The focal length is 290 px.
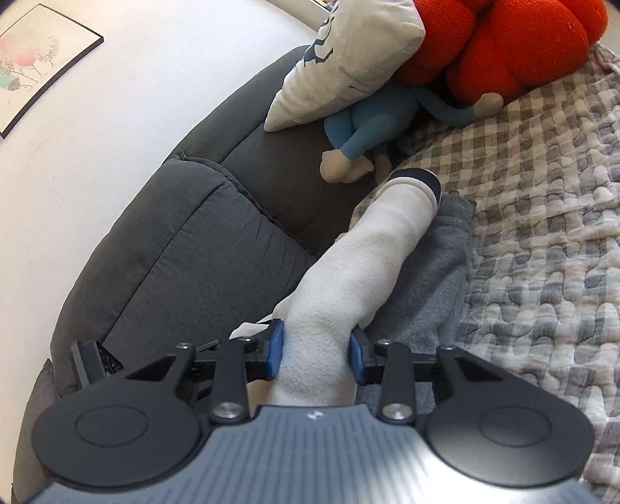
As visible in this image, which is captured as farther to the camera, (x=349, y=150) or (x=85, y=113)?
(x=85, y=113)

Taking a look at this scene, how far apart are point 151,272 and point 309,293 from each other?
37.2cm

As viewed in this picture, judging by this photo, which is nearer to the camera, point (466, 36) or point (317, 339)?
point (317, 339)

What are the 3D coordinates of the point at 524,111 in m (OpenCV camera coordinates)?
(0.251, -0.172, 0.240)

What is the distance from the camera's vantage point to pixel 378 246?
0.521 feet

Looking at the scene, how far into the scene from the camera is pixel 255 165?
0.519 metres

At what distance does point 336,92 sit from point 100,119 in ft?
2.283

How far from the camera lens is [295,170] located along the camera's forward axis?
50.9 centimetres

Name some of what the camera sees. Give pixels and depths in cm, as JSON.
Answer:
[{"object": "plain white wall", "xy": [116, 97], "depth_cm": 61.7}]

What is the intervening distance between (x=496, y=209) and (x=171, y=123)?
2.659ft

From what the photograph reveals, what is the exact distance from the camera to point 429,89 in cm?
41.7

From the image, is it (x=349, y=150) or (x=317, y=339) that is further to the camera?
(x=349, y=150)

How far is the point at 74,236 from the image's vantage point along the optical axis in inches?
21.62

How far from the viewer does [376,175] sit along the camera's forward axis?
0.496 m

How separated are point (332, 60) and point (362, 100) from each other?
99mm

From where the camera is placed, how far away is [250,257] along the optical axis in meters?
0.419

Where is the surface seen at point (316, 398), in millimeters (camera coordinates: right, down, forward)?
(1, 58, 108)

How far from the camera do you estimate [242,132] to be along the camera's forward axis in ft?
1.815
